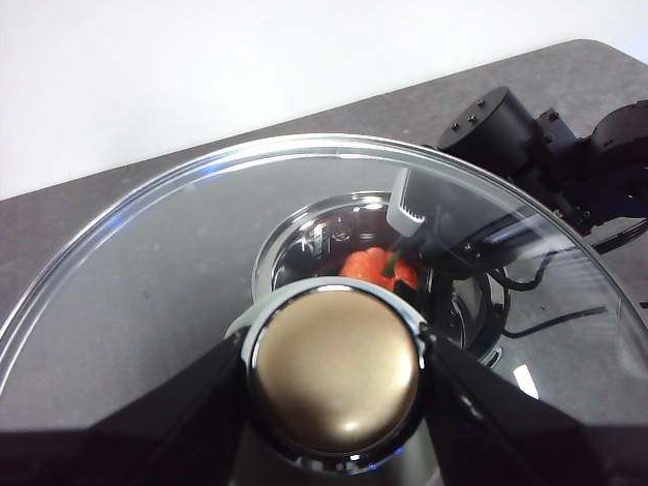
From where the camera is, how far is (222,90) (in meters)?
0.783

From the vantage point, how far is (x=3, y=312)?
0.610 m

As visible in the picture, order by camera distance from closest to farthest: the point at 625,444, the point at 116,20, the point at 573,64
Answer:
the point at 625,444, the point at 116,20, the point at 573,64

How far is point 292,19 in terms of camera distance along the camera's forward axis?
0.756m

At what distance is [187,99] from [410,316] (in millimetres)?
738

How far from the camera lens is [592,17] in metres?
1.036

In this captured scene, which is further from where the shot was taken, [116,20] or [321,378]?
[116,20]

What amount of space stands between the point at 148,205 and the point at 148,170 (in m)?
0.649

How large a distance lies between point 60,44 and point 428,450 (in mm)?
721

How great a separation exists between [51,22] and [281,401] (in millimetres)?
701

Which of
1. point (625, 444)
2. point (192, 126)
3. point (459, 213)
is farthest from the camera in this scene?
point (192, 126)

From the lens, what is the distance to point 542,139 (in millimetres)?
333

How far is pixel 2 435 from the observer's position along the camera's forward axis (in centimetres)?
6.5

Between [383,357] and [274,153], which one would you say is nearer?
[383,357]

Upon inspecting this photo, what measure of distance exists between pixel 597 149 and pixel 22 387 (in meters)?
0.348

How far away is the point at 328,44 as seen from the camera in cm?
81.2

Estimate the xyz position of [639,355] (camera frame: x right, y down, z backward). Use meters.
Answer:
(0.117, 0.042, -0.172)

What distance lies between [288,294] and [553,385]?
1.347ft

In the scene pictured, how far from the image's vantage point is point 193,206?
20.3 centimetres

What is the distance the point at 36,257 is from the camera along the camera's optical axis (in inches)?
26.37

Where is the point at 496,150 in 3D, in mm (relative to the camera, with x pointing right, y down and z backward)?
(124, -67, -336)

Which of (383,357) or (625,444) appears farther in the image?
(383,357)

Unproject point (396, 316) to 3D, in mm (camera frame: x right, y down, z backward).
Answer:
(17, 18, -112)
